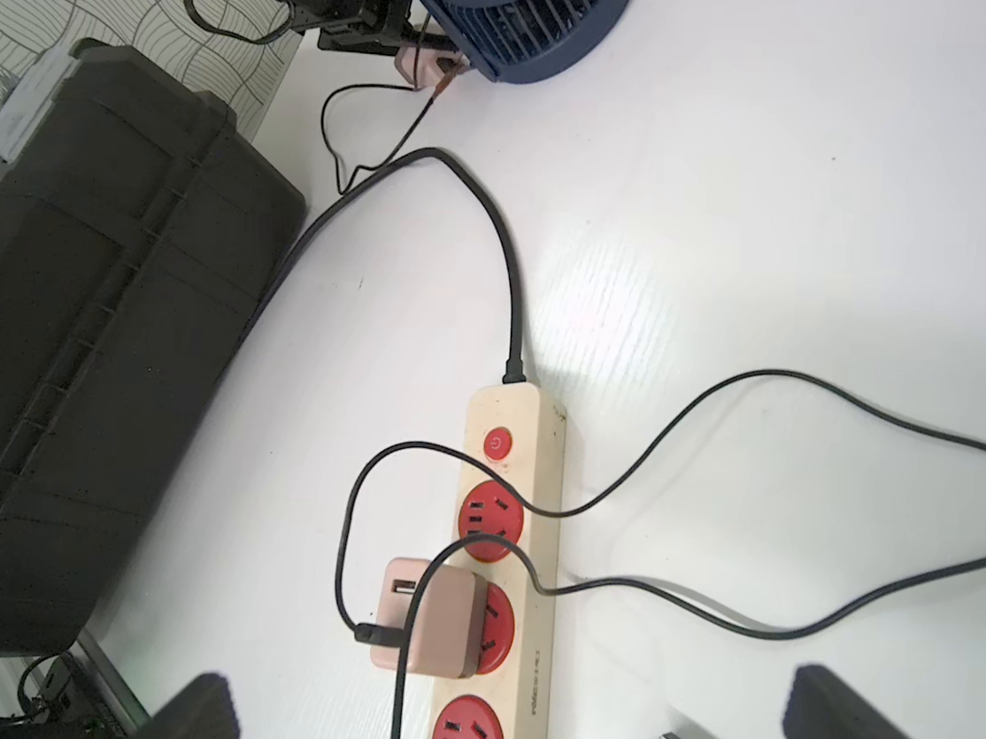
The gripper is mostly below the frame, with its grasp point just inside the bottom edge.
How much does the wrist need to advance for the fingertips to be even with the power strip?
11.0 centimeters.
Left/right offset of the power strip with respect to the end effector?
0.7 centimeters to the left.
